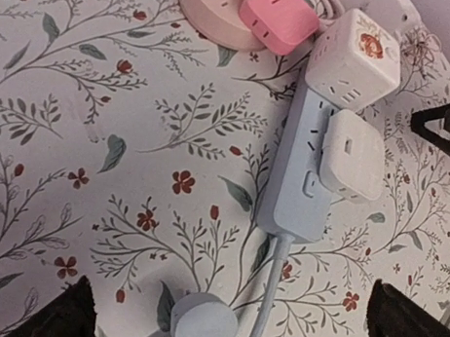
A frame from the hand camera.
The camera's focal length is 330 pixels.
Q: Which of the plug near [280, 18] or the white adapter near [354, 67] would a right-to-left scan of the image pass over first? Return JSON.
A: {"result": "the white adapter"}
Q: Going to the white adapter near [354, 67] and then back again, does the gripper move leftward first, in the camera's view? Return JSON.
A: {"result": "no"}
